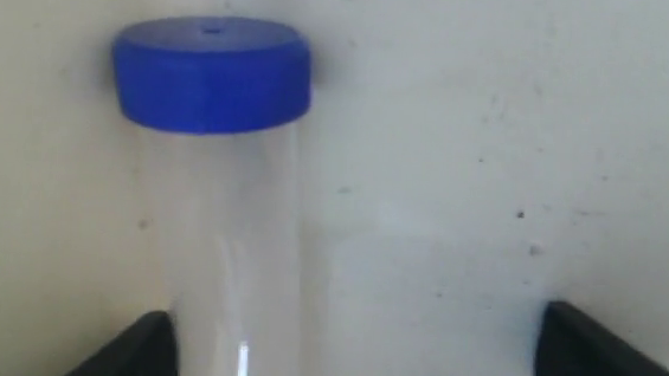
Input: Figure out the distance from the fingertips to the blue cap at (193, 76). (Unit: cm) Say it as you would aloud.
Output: six centimetres
